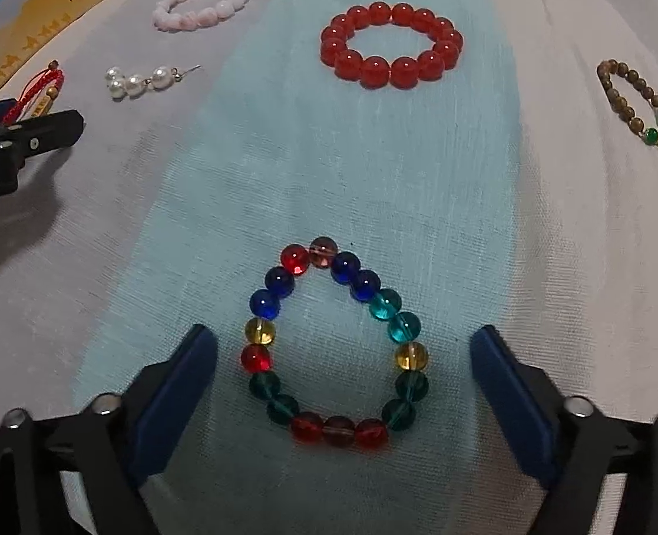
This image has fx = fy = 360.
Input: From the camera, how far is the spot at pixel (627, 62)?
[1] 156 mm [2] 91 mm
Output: 1
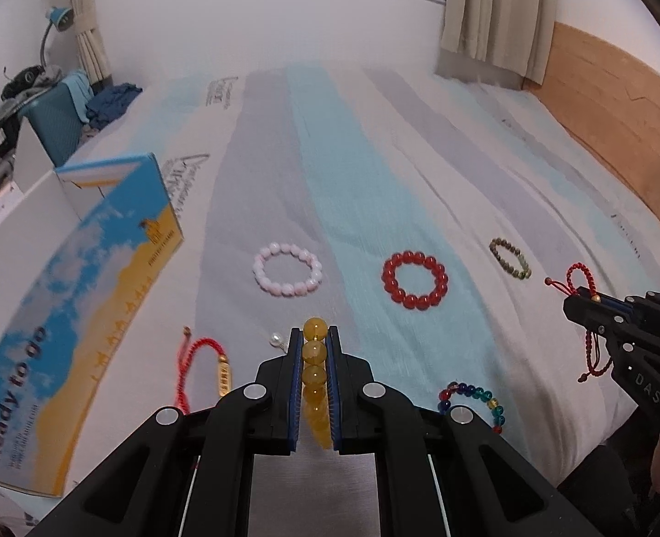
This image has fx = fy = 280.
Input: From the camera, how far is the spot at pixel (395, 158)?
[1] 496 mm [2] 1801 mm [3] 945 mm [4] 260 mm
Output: 1
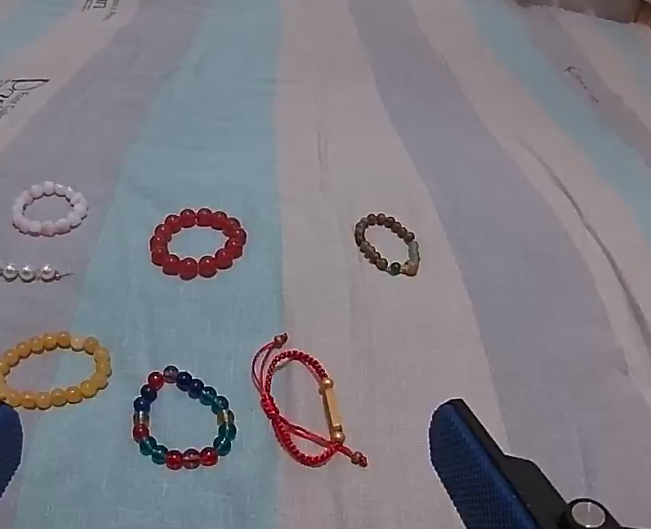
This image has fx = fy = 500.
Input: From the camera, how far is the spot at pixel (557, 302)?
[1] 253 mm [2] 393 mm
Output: 2
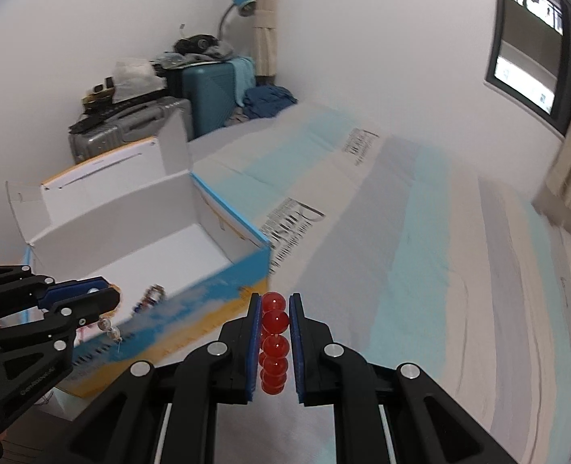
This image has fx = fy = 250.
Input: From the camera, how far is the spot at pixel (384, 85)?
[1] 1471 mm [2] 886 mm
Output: 2
